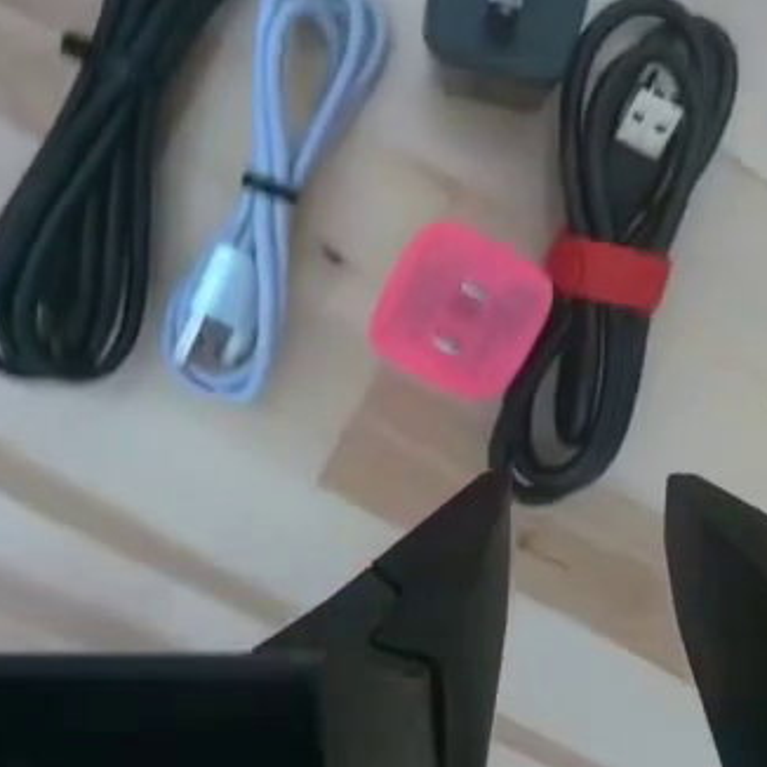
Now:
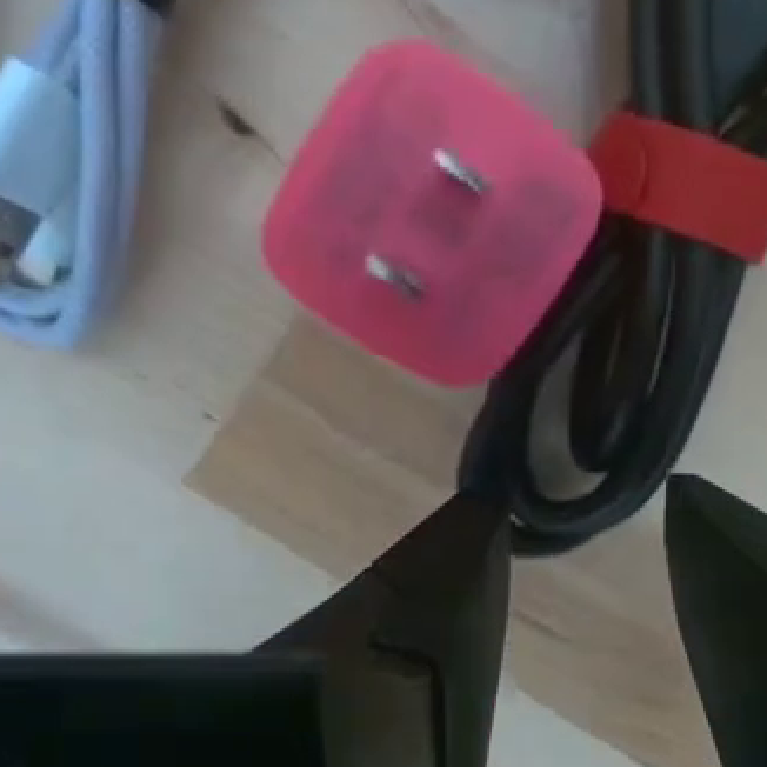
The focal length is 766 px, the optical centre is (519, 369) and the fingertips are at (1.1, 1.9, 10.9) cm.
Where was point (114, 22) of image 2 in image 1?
[271, 215]
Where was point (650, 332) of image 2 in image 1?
[593, 362]
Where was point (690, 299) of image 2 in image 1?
[615, 340]
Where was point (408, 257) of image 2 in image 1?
[448, 334]
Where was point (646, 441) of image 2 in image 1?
[600, 425]
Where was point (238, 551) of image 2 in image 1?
[350, 524]
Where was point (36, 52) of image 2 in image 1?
[228, 235]
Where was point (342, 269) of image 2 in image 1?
[413, 345]
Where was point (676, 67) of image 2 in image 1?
[591, 207]
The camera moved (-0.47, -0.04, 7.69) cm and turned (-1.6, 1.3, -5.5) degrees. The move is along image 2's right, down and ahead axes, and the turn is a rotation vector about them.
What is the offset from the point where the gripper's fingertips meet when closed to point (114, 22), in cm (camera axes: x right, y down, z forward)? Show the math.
In image 1: (271, 215)
Lens distortion: small
Without the rotation = (271, 215) rotated by (1.6, -1.3, 5.5) degrees = (267, 167)
Parallax in x = 267 − 114 = 153 px
Pixels from centre = 267 − 519 = -252 px
Depth = (focal length × move right − pixels from centre × move ahead) ÷ parallax = (766 × (-0.47) − (-252) × 7.69) ÷ 153 = (-360.02 − (-1937.88)) ÷ 153 = 1577.86 ÷ 153 = 10.3 cm
Right of the camera = (x − centre x) × depth ÷ focal length = (114 − 519) × 10.3 ÷ 766 = -5.4 cm
Down from the camera = (y − centre y) × depth ÷ focal length = (22 − 369) × 10.3 ÷ 766 = -4.7 cm
From the fingertips = (right, down, depth) − fingertips = (-5.4, -4.7, 10.3) − (1.1, 1.9, 10.9) = (-6.5, -6.6, -0.6) cm
Between the fingers? no
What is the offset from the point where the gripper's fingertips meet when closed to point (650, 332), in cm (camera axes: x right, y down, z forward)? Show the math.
In image 1: (593, 362)
Lens distortion: small
Without the rotation = (593, 362) rotated by (1.6, -1.3, 5.5) degrees = (577, 347)
Parallax in x = 577 − 650 = -73 px
Pixels from centre = 577 − 519 = 58 px
Depth = (focal length × move right − pixels from centre × move ahead) ÷ parallax = (766 × (-0.47) − 58 × 7.69) ÷ (-73) = (-360.02 − 446.02) ÷ (-73) = -806.04 ÷ (-73) = 11.0 cm
Right of the camera = (x − centre x) × depth ÷ focal length = (650 − 519) × 11.0 ÷ 766 = 1.9 cm
Down from the camera = (y − centre y) × depth ÷ focal length = (332 − 369) × 11.0 ÷ 766 = -0.5 cm
From the fingertips = (right, down, depth) − fingertips = (1.9, -0.5, 11.0) − (1.1, 1.9, 10.9) = (0.8, -2.4, 0.1) cm
Between the fingers? no
